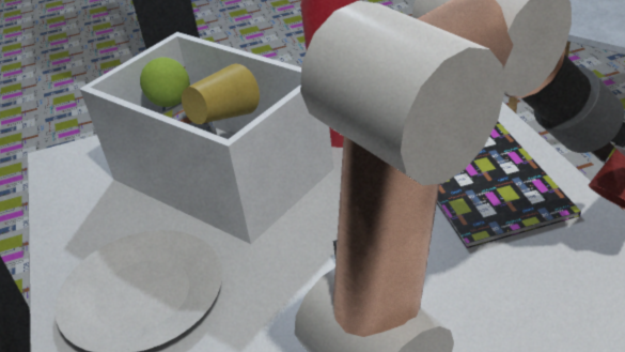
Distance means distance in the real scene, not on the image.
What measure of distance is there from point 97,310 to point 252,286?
0.664 feet

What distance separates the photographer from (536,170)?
1011 millimetres

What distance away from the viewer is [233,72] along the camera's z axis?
989 millimetres

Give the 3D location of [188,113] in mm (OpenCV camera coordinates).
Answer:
(-175, -87, 978)

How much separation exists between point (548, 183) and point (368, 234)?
559 millimetres

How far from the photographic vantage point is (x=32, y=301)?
0.928 metres

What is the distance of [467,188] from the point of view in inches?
39.21

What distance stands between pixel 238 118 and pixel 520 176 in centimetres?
46.4

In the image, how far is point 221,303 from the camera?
0.886m

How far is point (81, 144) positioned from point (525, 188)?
2.474 feet

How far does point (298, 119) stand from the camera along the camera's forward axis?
38.14 inches

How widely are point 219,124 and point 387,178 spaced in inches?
29.52

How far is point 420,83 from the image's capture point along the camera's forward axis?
1.371 ft

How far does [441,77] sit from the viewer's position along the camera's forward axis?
425mm

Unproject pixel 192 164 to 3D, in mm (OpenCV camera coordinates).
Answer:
(-163, -16, 944)

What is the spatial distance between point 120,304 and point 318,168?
13.80 inches

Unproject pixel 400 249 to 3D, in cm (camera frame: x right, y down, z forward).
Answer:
(6.6, 5.6, 51.8)

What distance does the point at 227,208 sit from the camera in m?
0.953
